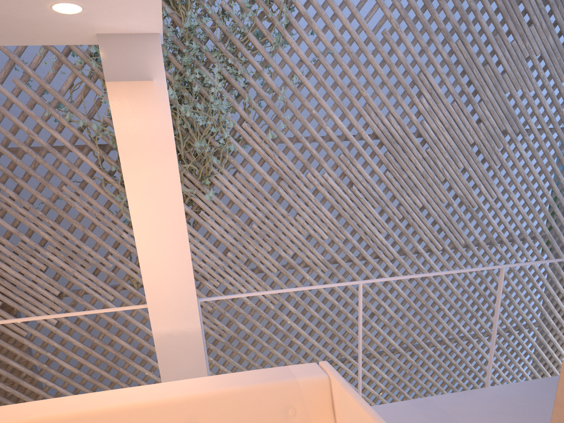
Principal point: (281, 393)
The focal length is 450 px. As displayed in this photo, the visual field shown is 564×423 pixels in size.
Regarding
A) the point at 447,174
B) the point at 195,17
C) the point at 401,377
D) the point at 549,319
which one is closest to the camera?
the point at 195,17

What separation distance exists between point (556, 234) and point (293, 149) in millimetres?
2396

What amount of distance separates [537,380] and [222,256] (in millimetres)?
1947

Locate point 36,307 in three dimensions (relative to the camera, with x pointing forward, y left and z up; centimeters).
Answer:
(267, 145, 51)

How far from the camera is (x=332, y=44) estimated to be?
272cm

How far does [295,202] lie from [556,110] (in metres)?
2.20

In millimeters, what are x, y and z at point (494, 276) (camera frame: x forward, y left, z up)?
(3674, -1726, 948)

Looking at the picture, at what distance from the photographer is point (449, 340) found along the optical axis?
3.91m

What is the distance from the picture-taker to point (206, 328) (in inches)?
120

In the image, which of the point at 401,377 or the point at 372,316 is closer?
the point at 372,316

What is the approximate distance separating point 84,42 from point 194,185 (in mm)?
1660

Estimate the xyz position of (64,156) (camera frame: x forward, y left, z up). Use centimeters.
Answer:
(249, 120, 130)

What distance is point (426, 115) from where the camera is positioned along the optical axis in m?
3.01

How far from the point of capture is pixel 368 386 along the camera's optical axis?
3.66 meters

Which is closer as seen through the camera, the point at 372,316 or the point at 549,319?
the point at 372,316

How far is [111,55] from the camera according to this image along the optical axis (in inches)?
43.7

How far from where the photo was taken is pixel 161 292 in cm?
135

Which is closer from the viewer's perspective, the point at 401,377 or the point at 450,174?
the point at 450,174

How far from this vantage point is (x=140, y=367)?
118 inches

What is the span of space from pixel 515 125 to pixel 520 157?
0.26 metres

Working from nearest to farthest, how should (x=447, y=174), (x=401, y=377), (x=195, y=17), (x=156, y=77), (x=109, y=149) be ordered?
(x=156, y=77), (x=195, y=17), (x=109, y=149), (x=447, y=174), (x=401, y=377)

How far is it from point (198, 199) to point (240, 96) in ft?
2.08

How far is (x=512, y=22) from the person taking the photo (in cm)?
297
